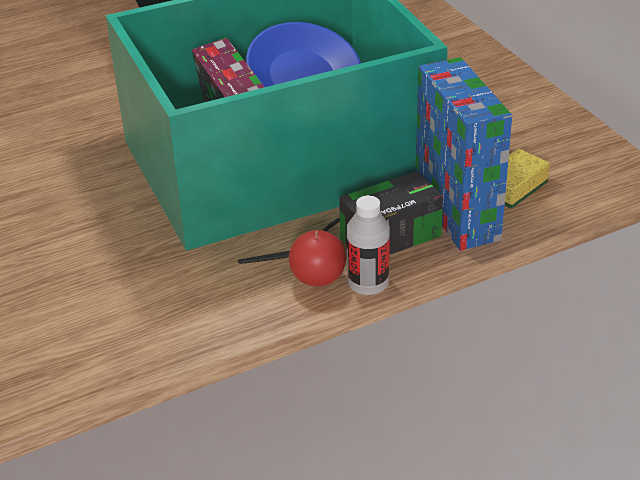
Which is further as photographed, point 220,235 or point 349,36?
point 349,36

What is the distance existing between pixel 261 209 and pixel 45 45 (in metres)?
0.674

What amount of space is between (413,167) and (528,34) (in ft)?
5.806

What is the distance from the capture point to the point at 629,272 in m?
2.557

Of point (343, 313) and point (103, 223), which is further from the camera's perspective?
point (103, 223)

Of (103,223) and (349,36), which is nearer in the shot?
(103,223)

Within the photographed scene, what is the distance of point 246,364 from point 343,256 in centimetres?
19.3

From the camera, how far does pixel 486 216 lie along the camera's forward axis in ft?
5.271

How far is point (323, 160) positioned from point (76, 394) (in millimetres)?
474

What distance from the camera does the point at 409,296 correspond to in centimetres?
156.7

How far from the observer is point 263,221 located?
1672mm

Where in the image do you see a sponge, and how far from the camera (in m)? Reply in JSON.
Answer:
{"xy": [524, 176], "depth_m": 1.700}

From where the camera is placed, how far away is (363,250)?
1517 millimetres

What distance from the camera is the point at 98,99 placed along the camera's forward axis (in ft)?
6.428

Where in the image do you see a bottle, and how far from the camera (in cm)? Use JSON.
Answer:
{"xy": [368, 248], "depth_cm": 151.4}

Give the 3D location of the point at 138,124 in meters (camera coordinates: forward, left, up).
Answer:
(1.717, 0.263, 0.167)

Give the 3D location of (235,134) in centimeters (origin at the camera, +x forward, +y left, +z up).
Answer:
(156.5, 11.1, 13.9)

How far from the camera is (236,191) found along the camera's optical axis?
162.1 centimetres

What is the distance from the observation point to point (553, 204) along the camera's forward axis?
67.13 inches
